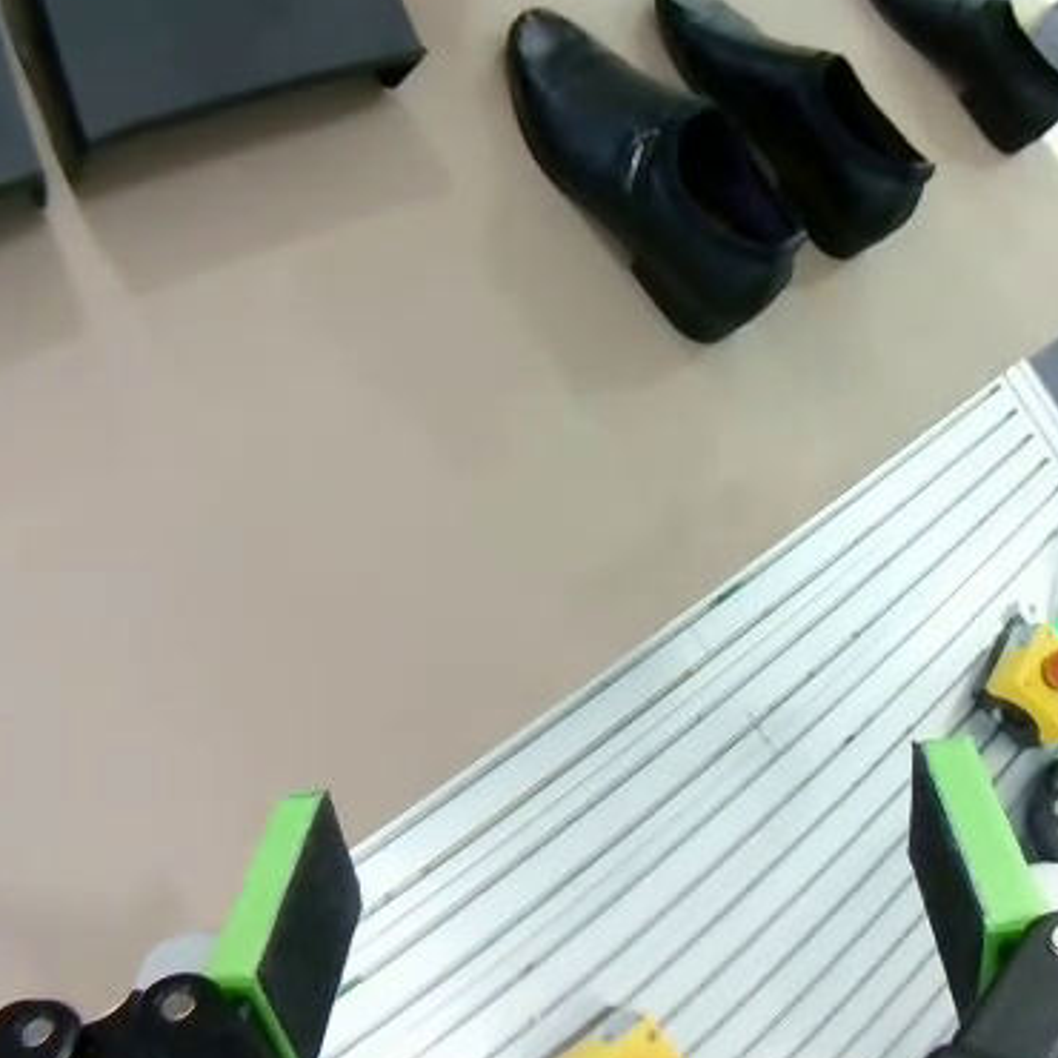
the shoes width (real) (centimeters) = 10.6
